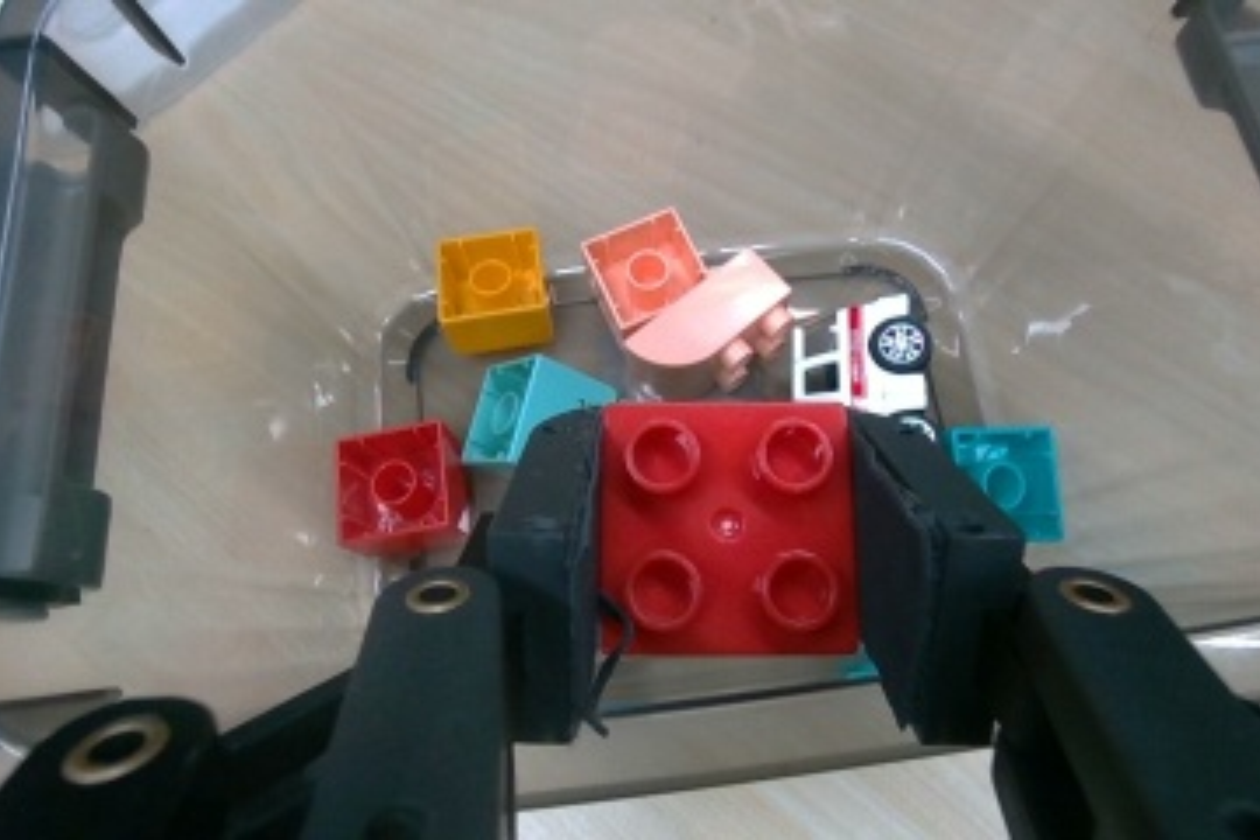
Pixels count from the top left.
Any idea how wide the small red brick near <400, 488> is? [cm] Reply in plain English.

The small red brick near <400, 488> measures 3.7 cm across.

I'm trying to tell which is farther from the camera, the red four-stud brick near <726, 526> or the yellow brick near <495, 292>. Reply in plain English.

Between the red four-stud brick near <726, 526> and the yellow brick near <495, 292>, the more distant from the lens is the yellow brick.

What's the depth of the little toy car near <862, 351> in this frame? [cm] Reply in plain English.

Along the camera's viewing axis, the little toy car near <862, 351> is 20.8 cm out.

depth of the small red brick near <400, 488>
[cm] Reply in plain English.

From where the picture was taken, the small red brick near <400, 488> is about 21.5 cm away.

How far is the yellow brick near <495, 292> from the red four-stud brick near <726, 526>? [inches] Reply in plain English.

The yellow brick near <495, 292> and the red four-stud brick near <726, 526> sit about 6.2 in from each other.

